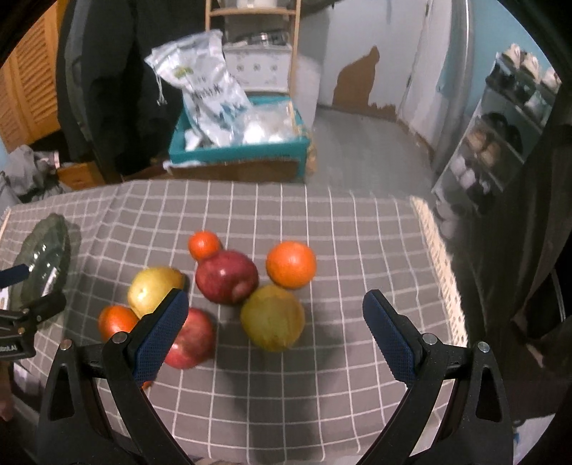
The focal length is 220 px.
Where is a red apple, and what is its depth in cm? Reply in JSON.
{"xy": [227, 277], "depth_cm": 23.3}
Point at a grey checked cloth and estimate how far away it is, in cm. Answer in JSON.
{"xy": [322, 399], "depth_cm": 20.0}
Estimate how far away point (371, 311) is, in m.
0.094
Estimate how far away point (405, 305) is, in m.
0.267
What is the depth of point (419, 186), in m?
1.016
